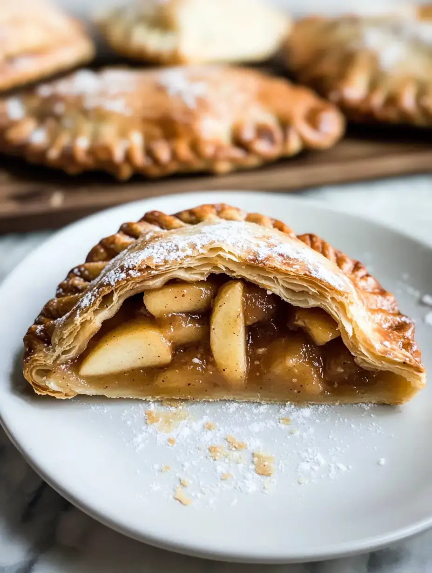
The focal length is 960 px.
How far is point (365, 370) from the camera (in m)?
0.33
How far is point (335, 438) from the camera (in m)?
0.30
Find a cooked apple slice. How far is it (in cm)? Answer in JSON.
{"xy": [229, 332], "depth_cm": 31.6}
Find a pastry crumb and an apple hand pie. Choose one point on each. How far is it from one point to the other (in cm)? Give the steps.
Pastry crumb: pixel (165, 419), depth ≈ 30.9 cm
Apple hand pie: pixel (221, 318), depth ≈ 31.5 cm
Offset across the image ≈ 3.7 cm
Depth offset = 31.5 − 30.9 = 0.6 cm
Distance = √(offset across the image² + depth offset²) = √(3.7² + 0.6²) = 3.7 cm
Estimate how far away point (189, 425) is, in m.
0.31
